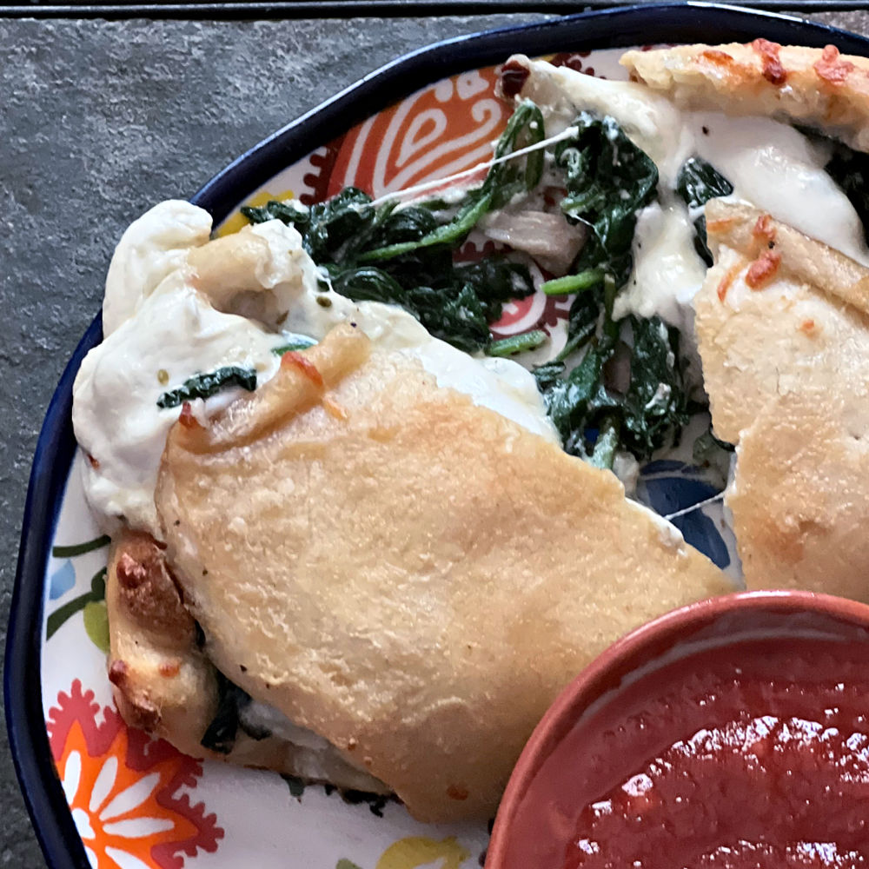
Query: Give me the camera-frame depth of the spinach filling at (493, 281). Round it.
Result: 11 in
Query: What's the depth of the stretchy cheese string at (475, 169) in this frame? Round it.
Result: 11 in
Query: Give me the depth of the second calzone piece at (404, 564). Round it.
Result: 10 in
